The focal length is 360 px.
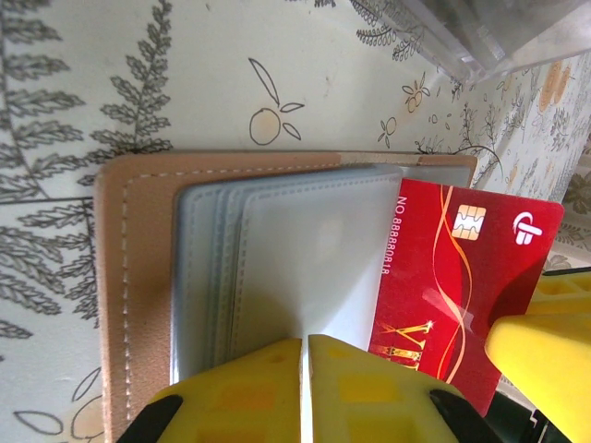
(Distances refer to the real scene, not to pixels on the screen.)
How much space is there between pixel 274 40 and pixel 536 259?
9.8cm

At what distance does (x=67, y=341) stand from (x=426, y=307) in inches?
4.11

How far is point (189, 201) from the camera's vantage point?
6.4 cm

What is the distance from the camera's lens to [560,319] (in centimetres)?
10.8

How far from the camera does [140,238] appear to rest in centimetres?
6.1

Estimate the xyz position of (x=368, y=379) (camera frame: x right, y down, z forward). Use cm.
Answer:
(1.4, 3.0, 6.9)

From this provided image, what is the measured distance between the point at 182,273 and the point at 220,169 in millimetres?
21

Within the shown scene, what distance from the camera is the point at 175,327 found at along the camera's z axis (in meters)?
0.071

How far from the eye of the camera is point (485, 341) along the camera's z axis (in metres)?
0.119

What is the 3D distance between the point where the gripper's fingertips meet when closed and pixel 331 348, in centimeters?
1.5

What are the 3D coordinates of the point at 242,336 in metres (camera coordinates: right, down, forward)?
(-0.013, 0.026, 0.082)

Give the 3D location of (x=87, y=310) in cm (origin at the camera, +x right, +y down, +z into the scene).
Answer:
(-3.6, 1.5, 6.1)

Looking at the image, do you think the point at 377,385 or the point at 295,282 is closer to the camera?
the point at 377,385

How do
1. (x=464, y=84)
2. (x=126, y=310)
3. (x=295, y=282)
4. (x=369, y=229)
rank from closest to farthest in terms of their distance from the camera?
(x=126, y=310), (x=295, y=282), (x=369, y=229), (x=464, y=84)

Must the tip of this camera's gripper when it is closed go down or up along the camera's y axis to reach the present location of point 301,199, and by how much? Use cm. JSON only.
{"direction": "up", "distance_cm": 3.9}

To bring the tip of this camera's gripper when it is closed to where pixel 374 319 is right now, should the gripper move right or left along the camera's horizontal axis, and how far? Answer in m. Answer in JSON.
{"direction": "right", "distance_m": 0.026}

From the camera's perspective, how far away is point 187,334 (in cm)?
7.2

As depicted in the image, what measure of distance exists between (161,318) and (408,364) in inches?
3.76

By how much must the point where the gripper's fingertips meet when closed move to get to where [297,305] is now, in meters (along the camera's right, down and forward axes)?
(-0.002, -0.013, 0.000)

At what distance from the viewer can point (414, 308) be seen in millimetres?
125

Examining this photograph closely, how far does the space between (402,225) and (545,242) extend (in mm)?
42

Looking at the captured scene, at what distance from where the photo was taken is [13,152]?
4.7 centimetres

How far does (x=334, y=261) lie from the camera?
101 millimetres

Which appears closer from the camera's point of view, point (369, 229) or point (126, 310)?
point (126, 310)

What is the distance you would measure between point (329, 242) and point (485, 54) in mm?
84

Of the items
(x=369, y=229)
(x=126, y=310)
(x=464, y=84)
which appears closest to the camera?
(x=126, y=310)

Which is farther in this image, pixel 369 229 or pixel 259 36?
pixel 369 229
